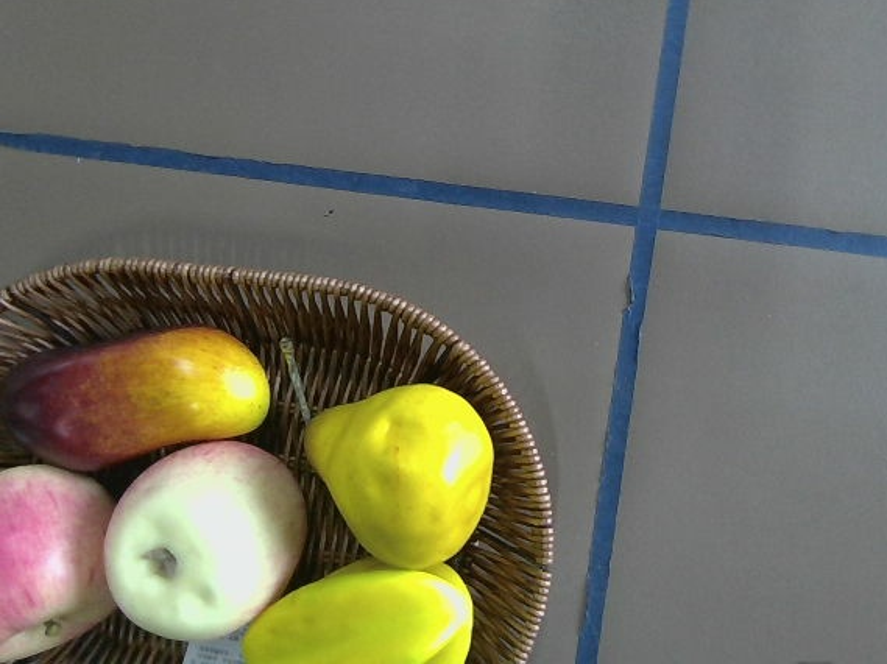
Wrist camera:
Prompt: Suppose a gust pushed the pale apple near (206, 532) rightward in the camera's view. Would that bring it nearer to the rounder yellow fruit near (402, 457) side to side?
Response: yes

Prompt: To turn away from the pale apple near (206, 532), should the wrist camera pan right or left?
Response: right

